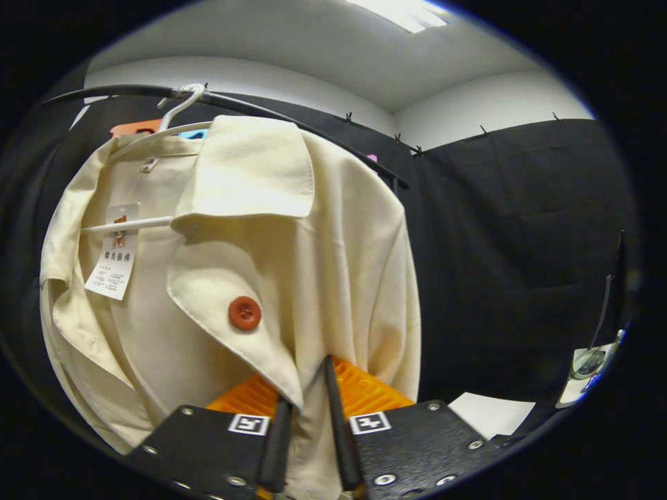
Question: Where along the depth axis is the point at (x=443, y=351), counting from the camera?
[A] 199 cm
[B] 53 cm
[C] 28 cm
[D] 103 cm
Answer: [D]

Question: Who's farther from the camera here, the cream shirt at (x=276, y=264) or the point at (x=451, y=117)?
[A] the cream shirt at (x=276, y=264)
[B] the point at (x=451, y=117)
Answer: [B]

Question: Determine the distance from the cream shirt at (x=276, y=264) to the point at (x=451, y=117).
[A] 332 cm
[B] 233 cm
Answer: [B]

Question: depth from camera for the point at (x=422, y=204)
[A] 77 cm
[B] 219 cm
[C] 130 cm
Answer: [C]

